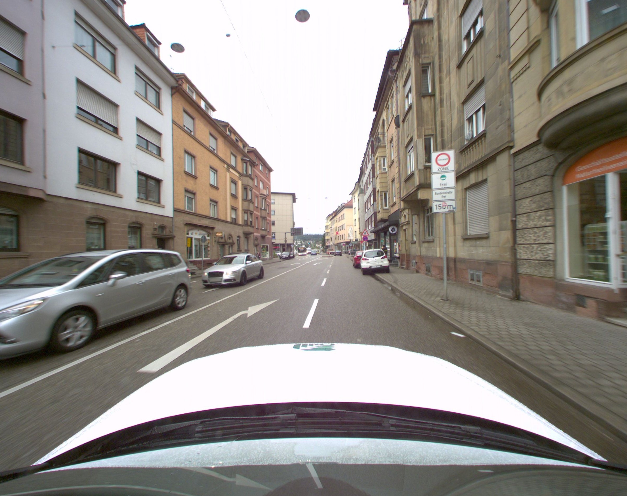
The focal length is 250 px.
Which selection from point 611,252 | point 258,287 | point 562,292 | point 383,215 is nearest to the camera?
point 611,252

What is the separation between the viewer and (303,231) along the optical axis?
57.1 metres

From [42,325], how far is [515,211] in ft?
32.9

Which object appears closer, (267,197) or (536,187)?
(536,187)

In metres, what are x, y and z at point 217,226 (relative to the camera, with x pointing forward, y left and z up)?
(25.93, 9.90, 2.17)

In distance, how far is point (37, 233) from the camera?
1030 centimetres

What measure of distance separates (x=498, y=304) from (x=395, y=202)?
14715 mm

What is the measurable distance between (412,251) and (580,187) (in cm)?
988

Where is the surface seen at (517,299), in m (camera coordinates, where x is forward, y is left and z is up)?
(6.82, -5.39, -1.32)

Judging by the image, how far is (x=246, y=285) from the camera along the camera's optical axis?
11449 millimetres

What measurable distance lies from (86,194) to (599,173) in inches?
713

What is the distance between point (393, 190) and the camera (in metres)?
21.5

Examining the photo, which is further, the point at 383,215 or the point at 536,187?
the point at 383,215

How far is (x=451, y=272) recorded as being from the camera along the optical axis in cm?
1063

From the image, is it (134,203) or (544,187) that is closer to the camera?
(544,187)

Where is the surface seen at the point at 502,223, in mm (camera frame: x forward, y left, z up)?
(7265, -5331, 680)

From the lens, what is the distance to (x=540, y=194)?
5987 millimetres

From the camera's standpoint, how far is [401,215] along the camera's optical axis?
1883cm

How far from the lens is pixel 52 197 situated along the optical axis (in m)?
10.9

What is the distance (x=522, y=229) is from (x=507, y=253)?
0.79m

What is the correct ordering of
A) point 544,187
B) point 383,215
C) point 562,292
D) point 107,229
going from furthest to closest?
point 383,215 > point 107,229 > point 544,187 > point 562,292

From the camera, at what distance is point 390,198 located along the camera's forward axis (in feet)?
73.1

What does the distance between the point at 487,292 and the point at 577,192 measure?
334 cm
